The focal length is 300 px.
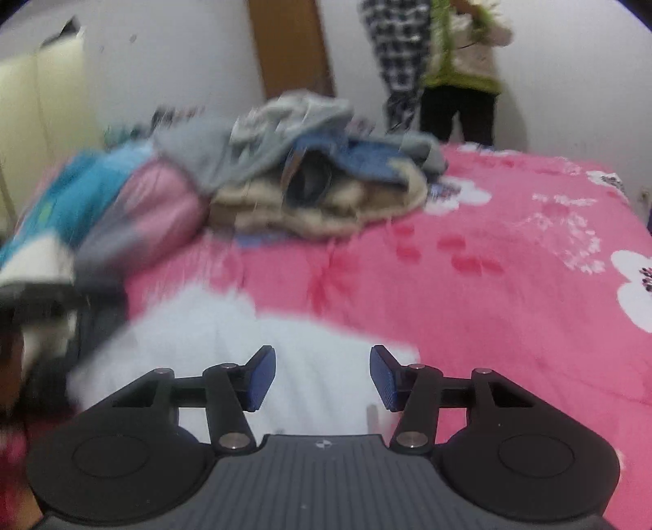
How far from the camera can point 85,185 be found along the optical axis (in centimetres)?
40.8

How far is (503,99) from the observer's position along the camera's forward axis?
1170mm

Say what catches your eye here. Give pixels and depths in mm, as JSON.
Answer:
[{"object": "white garment", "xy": [245, 330], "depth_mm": 272}, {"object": "pink flowered bedspread", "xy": [489, 285], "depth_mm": 322}]

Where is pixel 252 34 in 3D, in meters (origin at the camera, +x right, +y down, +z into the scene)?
(-0.608, -2.117, 1.906)

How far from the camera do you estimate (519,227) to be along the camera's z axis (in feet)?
1.379

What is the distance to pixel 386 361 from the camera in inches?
4.36

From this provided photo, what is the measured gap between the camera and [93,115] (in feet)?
3.785

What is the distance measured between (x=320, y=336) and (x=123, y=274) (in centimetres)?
42.2

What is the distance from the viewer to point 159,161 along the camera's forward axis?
1.656ft

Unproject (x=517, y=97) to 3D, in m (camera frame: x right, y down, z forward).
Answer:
(0.978, -0.947, 1.110)

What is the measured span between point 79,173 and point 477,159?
1.048 metres

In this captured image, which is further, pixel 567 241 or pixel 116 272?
pixel 116 272

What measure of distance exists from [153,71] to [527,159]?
2.326m

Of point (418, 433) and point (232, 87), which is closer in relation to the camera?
point (418, 433)

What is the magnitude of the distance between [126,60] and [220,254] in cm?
212.3

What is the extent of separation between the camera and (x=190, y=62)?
171.9 centimetres

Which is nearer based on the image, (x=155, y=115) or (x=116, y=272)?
(x=116, y=272)

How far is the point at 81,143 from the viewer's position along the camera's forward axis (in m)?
1.161
